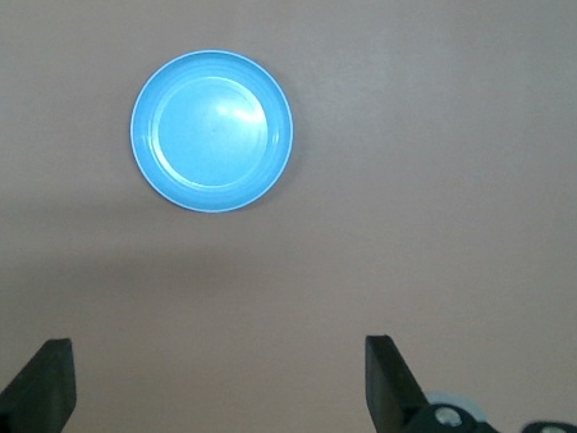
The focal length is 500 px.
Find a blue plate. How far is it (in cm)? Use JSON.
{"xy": [213, 123], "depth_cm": 62.3}
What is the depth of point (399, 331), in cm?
64.1
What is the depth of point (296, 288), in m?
0.637
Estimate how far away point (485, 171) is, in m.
0.631
